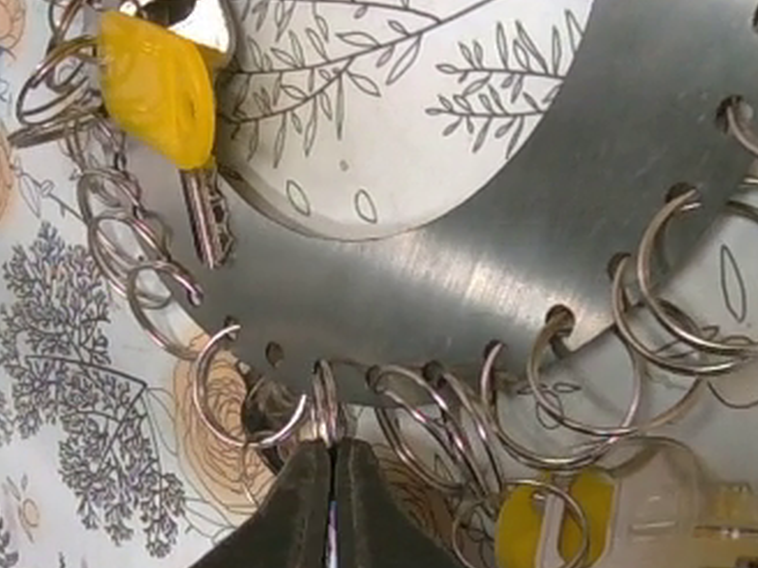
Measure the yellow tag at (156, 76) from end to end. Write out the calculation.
True size: about 2.3 cm
Opposite edges: (152, 24), (164, 155)
Apparent size = sqrt((164 - 152)^2 + (155 - 24)^2) = 132 px
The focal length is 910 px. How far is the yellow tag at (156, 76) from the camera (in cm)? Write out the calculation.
Depth = focal length * true size / apparent size = 910 * 2.3 / 132 = 15.9 cm
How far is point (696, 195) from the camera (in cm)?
11.5
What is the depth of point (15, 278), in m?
0.229
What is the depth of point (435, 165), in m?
0.141
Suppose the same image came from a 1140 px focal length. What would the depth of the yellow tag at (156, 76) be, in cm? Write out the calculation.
Depth = focal length * true size / apparent size = 1140 * 2.3 / 132 = 19.9 cm
